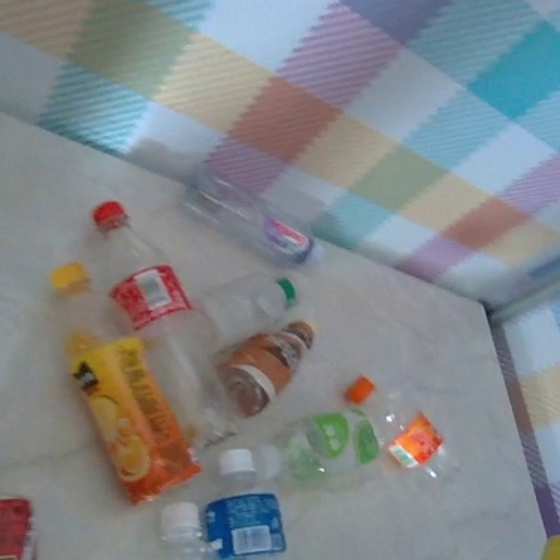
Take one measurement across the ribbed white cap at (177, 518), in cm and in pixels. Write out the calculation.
Physical size: about 3.0 cm
Opposite edges: (162, 518), (199, 518)
Size in the image = 199 - 162 = 37 px
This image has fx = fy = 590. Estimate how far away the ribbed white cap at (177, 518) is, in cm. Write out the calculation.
Depth = focal length * physical size / size in the image = 590 * 3.0 / 37 = 47.8 cm
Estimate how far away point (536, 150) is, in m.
0.68
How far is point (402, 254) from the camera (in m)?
0.85
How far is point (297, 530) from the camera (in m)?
0.56
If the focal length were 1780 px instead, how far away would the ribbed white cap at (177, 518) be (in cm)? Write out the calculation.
Depth = focal length * physical size / size in the image = 1780 * 3.0 / 37 = 144.3 cm
